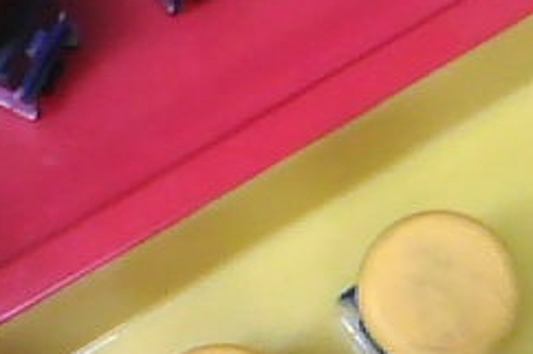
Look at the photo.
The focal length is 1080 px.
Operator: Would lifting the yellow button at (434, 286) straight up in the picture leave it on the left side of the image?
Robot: no
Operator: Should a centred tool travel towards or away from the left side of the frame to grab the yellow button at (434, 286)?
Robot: away from
